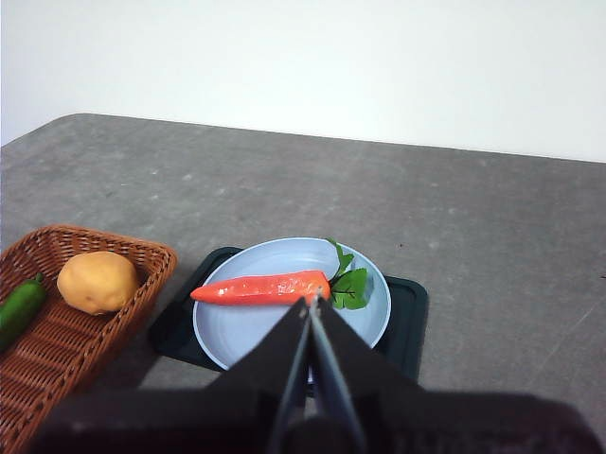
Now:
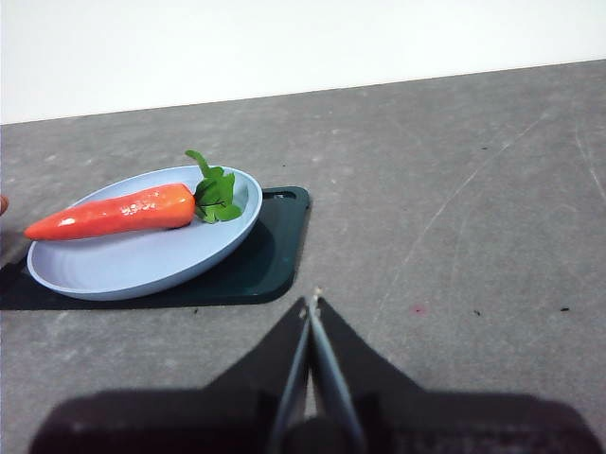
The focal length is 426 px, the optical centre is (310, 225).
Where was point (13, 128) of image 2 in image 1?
[148, 125]
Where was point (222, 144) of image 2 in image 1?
[341, 199]
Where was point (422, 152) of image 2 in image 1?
[540, 265]
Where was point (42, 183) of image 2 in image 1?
[183, 208]
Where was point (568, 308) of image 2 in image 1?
out of view
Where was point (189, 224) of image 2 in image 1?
hidden
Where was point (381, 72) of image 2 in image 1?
[503, 141]
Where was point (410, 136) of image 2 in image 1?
[528, 239]
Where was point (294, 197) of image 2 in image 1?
[413, 294]
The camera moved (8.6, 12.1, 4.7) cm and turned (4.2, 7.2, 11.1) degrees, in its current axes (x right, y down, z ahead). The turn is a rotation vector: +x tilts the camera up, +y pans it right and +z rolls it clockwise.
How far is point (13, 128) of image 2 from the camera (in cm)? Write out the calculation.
In image 1: (148, 125)
Lens distortion: small
Corrected for the turn = (148, 125) rotated by (-4.2, -7.2, -11.1) degrees = (72, 192)
Disparity in y = 192 - 128 = 64 px
Pixels from centre = 192 - 225 = -33 px
Depth = (focal length * move down - pixels from centre * move ahead) / disparity = (426 * 12.1 - (-33) * 4.7) / 64 = (5154.6 - (-155.1)) / 64 = 5309.7 / 64 = 83.0 cm
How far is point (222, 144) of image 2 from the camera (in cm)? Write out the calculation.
In image 1: (341, 199)
Lens distortion: small
Corrected for the turn = (341, 199) rotated by (-4.2, -7.2, -11.1) degrees = (285, 230)
Disparity in y = 230 - 144 = 86 px
Pixels from centre = 230 - 225 = 5 px
Depth = (focal length * move down - pixels from centre * move ahead) / disparity = (426 * 12.1 - 5 * 4.7) / 86 = (5154.6 - 23.5) / 86 = 5131.1 / 86 = 59.7 cm
